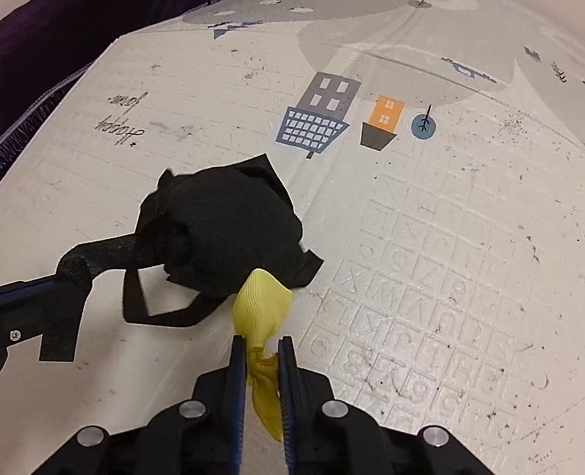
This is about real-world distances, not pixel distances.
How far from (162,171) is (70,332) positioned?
18.9 cm

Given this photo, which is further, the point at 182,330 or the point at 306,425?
the point at 182,330

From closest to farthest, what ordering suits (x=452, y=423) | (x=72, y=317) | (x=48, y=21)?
1. (x=72, y=317)
2. (x=452, y=423)
3. (x=48, y=21)

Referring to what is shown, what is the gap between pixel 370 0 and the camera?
1.622ft

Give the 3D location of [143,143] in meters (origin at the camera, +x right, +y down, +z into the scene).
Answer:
(-0.145, -0.096, 0.294)

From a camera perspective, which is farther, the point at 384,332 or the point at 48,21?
the point at 48,21

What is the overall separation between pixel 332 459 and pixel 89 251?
0.12m

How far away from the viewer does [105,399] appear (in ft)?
0.56

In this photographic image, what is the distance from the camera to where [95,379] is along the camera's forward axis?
0.18 meters

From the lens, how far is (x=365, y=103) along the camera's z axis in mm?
286

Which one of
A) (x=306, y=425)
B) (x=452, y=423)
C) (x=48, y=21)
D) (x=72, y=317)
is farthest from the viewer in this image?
(x=48, y=21)

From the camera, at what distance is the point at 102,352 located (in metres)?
0.19

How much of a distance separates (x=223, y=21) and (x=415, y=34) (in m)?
0.31

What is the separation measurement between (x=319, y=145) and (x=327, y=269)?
11.0 centimetres

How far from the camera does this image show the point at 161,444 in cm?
5.7

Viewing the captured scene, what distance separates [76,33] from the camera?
0.36m

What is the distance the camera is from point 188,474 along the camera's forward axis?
56 mm

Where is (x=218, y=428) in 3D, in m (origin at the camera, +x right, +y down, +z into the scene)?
(-0.017, 0.046, 0.068)

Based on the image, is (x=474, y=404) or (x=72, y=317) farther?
(x=474, y=404)

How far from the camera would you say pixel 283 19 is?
44.2 cm

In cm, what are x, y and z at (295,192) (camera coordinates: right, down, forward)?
(0.2, -3.4, 24.6)

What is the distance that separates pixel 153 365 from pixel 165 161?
0.18m

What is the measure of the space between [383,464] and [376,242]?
177 millimetres
